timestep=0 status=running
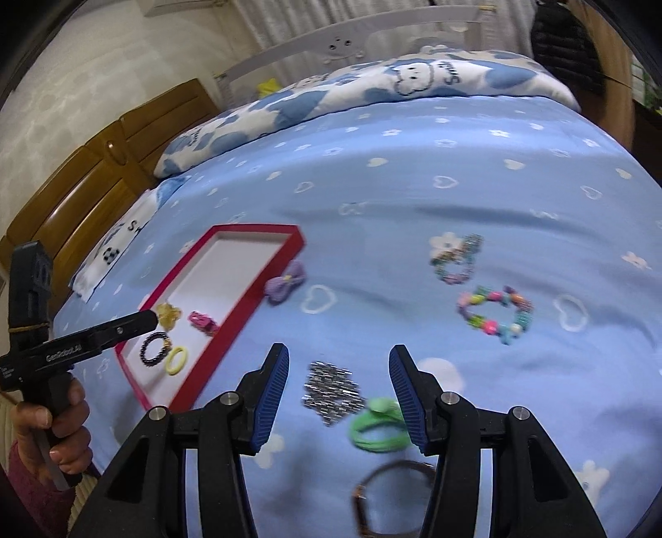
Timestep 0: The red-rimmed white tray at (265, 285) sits 11.1 inches from the camera.
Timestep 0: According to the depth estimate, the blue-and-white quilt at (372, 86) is 28.1 inches from the camera.
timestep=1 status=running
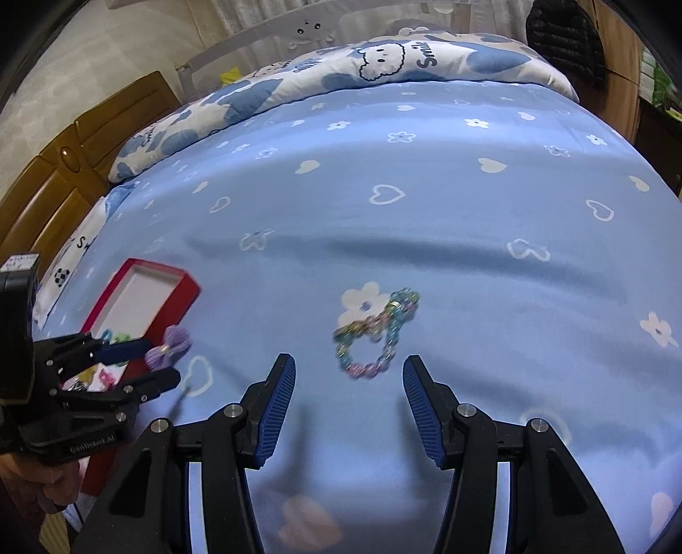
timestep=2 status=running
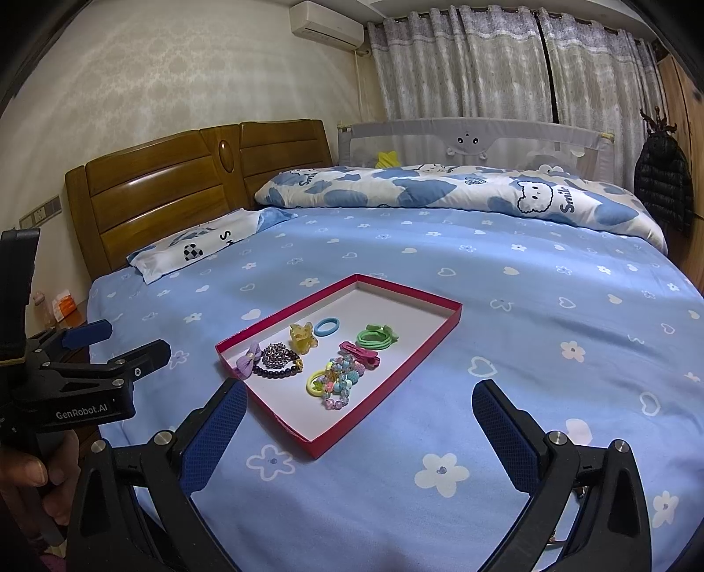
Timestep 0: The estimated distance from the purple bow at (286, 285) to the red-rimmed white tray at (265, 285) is 1.2 inches.
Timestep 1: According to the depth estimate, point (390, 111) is 16.4 inches from the camera.
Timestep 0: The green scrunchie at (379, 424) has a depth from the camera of 5.9 inches.
